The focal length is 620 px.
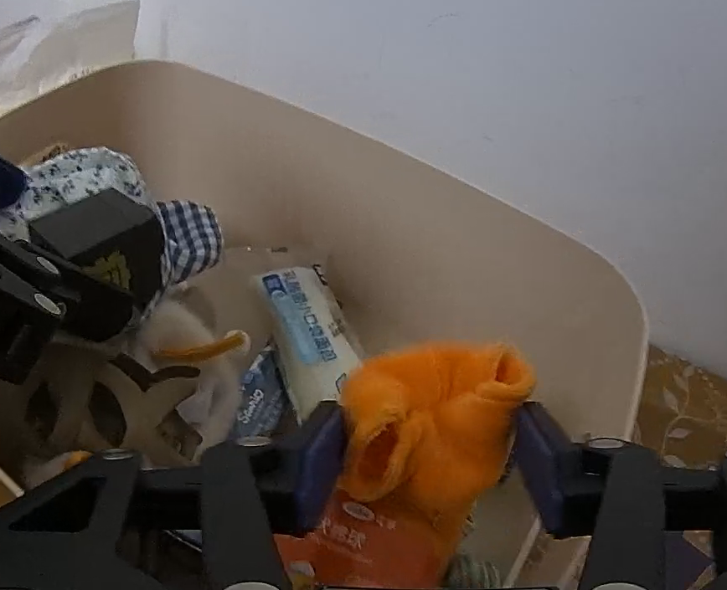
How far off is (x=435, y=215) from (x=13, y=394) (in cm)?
19.1

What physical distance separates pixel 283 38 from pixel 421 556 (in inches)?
12.58

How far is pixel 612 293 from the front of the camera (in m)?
0.236

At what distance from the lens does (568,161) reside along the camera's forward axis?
329 millimetres

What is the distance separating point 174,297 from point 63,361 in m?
0.056

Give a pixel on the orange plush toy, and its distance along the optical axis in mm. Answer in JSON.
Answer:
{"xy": [434, 413], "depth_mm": 137}

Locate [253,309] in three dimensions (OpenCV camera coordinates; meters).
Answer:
(-0.050, 0.007, 0.282)

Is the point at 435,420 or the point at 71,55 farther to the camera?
the point at 71,55

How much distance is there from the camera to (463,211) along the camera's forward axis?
26.8cm

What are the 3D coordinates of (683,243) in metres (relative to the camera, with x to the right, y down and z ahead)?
(0.183, -0.029, 0.324)

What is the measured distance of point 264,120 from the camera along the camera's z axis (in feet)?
0.977

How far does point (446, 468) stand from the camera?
0.135 m

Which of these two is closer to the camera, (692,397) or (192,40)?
(692,397)

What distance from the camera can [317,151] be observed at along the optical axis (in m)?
0.292

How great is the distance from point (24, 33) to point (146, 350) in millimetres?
253

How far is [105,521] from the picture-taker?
2.88 inches

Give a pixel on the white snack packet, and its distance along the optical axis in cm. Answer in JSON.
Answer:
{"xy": [309, 337], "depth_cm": 27.2}

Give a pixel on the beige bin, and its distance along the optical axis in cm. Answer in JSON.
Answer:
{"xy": [569, 269], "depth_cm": 25.0}

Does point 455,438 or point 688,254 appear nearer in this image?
point 455,438

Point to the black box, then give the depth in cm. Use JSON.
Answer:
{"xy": [104, 229], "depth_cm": 20.1}

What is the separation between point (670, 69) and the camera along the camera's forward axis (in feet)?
0.887
